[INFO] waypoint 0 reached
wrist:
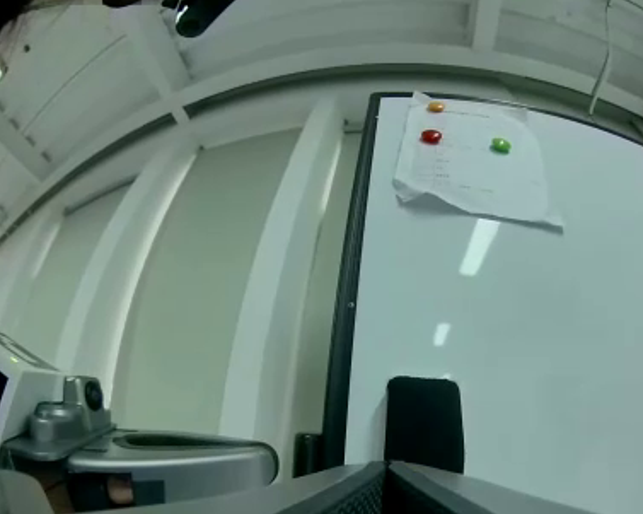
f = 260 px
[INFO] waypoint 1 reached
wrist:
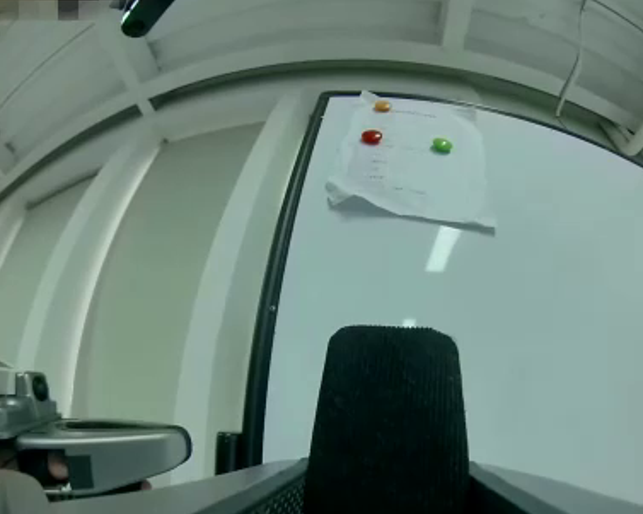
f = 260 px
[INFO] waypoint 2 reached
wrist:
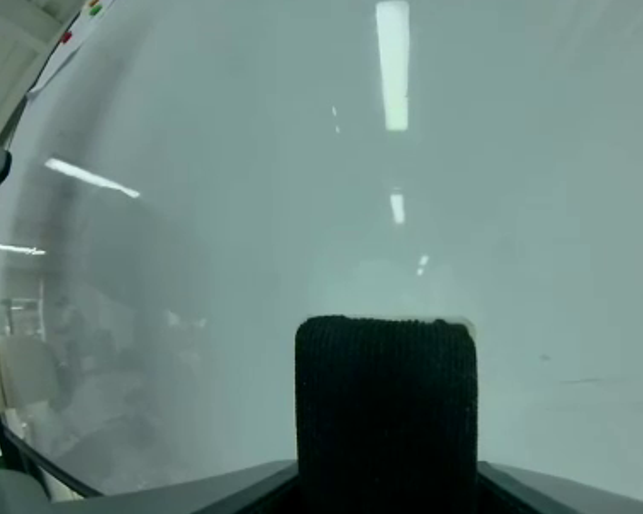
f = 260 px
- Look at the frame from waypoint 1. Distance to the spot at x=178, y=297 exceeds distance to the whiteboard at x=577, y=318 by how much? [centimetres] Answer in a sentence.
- The spot at x=178, y=297 is more remote from the camera than the whiteboard at x=577, y=318 by 67.4 centimetres.
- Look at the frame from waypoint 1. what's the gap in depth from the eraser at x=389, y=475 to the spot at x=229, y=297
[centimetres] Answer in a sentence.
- Subtracting the depth of the eraser at x=389, y=475 from that of the spot at x=229, y=297 gives 58.3 centimetres.
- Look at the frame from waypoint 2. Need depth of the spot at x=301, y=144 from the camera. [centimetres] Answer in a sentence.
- In camera coordinates, the spot at x=301, y=144 has a depth of 14.9 centimetres.
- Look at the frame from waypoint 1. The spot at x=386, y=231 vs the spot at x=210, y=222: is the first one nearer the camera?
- Yes.
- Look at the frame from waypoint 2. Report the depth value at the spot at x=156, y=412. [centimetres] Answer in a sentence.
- Seen from the camera, the spot at x=156, y=412 lies at a depth of 15.5 centimetres.
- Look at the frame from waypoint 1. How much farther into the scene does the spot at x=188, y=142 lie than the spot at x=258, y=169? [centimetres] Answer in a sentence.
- Compared with the spot at x=258, y=169, the spot at x=188, y=142 is farther from the lens by 54.1 centimetres.
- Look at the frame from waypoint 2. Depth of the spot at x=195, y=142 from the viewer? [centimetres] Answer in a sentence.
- The camera sees the spot at x=195, y=142 at a depth of 17.7 centimetres.
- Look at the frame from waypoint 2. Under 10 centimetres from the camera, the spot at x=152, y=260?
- No.
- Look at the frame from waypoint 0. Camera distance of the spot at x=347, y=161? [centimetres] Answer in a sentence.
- The spot at x=347, y=161 has a depth from the camera of 122.7 centimetres.
